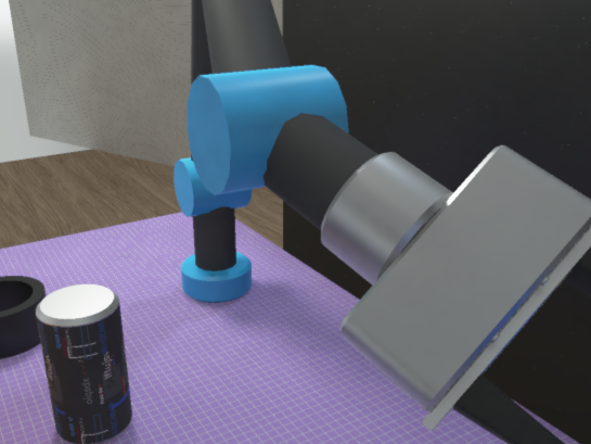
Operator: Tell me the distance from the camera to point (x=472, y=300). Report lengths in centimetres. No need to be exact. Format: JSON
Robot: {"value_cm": 29}
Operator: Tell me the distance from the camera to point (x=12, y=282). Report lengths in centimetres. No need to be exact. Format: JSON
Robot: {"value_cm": 69}
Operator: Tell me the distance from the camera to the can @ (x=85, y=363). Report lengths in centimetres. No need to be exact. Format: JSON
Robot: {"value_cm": 48}
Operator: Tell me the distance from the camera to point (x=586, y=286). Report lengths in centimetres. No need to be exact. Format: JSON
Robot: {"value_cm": 31}
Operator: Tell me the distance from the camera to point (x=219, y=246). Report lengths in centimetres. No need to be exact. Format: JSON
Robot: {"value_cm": 73}
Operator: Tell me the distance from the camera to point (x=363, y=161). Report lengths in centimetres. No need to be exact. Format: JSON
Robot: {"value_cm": 32}
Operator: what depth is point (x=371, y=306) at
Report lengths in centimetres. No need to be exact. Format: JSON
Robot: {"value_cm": 30}
